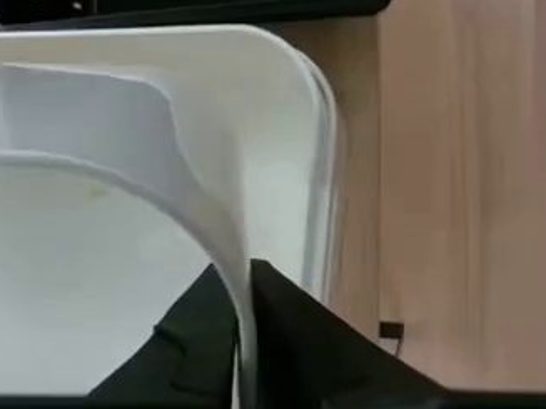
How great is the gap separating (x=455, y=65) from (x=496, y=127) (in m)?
0.047

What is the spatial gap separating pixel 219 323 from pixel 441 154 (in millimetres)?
320

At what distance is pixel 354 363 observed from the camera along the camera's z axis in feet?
0.222

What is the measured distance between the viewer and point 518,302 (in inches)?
14.59

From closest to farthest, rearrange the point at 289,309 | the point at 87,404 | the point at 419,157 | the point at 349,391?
the point at 87,404
the point at 349,391
the point at 289,309
the point at 419,157

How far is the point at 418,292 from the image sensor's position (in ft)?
1.269

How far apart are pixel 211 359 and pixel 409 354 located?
35.4 cm

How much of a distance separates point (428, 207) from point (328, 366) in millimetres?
325

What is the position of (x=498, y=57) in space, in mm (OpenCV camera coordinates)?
(137, -91, 354)

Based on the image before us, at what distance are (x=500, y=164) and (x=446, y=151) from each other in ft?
0.106

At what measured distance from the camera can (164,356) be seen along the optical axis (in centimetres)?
6.6

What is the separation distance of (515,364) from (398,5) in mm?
245

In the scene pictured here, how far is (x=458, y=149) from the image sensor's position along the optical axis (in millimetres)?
368

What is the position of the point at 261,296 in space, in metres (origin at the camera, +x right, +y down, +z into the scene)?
(-0.002, 0.015, 0.088)

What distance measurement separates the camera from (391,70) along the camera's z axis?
372 mm

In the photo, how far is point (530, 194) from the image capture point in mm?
360

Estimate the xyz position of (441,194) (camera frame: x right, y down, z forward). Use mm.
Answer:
(109, -7, 374)

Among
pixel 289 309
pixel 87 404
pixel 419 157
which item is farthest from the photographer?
pixel 419 157

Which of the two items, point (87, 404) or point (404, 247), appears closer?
point (87, 404)

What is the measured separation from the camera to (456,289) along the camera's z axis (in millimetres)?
380

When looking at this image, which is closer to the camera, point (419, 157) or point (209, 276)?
point (209, 276)

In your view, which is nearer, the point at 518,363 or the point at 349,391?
the point at 349,391

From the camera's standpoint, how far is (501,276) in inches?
14.61
